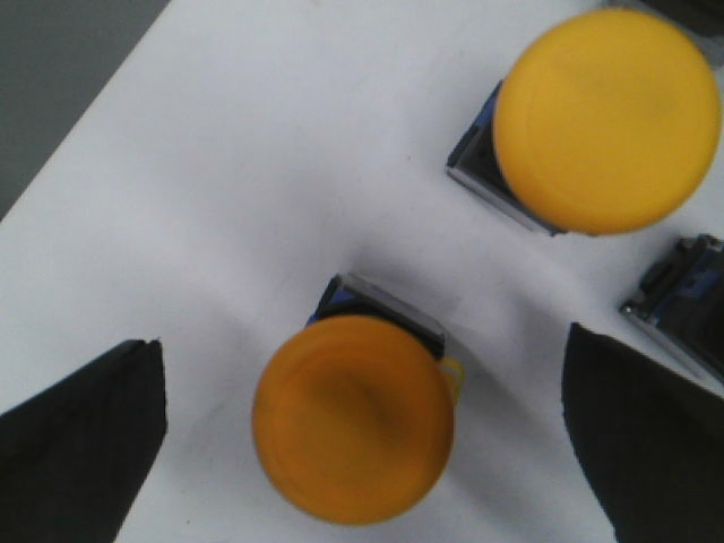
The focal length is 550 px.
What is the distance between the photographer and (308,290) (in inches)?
6.99

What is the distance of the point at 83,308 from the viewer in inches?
7.17

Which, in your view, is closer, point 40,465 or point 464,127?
point 40,465

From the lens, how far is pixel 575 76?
96mm

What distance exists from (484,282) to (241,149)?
88 millimetres

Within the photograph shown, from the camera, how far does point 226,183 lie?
177 mm

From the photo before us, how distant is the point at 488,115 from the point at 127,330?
0.131 meters

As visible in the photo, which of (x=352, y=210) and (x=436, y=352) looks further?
(x=352, y=210)

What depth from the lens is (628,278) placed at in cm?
17.2

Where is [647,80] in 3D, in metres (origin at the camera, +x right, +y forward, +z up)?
(0.049, 0.096, 0.028)

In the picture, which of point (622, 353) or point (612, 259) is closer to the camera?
point (622, 353)

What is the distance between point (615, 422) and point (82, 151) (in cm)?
16.9

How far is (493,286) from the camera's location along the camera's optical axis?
0.174 m

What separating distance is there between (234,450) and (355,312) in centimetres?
7.3

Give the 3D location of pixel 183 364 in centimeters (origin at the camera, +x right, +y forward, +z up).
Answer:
(-5.8, 18.1, -3.8)

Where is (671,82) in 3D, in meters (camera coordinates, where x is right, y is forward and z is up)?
(0.053, 0.095, 0.028)

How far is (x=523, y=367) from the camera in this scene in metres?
0.174

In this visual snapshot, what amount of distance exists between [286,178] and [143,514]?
12.0cm

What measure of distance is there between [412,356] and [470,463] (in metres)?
0.092

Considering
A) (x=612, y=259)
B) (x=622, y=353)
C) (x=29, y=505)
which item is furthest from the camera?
(x=612, y=259)

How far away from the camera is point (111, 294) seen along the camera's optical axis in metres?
0.181

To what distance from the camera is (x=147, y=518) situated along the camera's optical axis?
184mm

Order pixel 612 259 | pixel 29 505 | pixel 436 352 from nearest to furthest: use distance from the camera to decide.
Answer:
pixel 29 505, pixel 436 352, pixel 612 259
